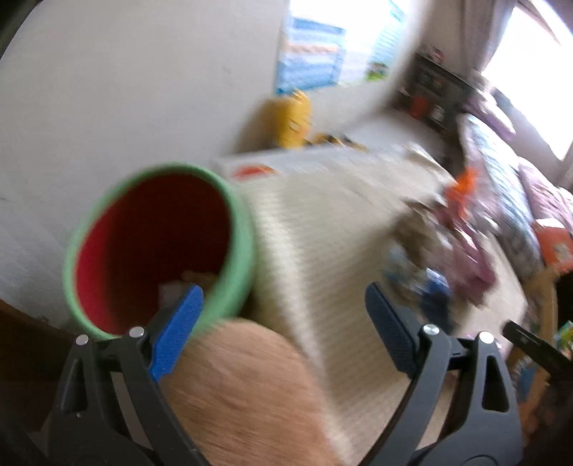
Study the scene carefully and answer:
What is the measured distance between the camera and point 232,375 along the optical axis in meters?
0.122

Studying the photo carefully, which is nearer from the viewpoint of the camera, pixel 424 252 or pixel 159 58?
pixel 424 252

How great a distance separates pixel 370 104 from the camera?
136.7 cm

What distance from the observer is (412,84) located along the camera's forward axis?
175.7 centimetres

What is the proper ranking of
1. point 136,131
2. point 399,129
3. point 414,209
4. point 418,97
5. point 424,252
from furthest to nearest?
point 418,97, point 399,129, point 136,131, point 414,209, point 424,252

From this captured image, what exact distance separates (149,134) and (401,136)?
175.9cm

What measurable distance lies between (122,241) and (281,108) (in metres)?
0.655

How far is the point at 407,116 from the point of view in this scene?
1876mm

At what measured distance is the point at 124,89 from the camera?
27.2cm

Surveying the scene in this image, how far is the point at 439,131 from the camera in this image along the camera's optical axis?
71.88 inches

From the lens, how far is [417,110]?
184.5 cm

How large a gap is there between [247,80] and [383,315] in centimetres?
62.4

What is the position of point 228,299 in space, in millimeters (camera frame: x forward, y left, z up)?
(184, 50, -66)

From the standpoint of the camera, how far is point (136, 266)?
0.316 meters

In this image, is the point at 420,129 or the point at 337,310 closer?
the point at 337,310

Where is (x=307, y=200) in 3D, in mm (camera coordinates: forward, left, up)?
(315, -31, 35)

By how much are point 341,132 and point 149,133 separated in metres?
1.163
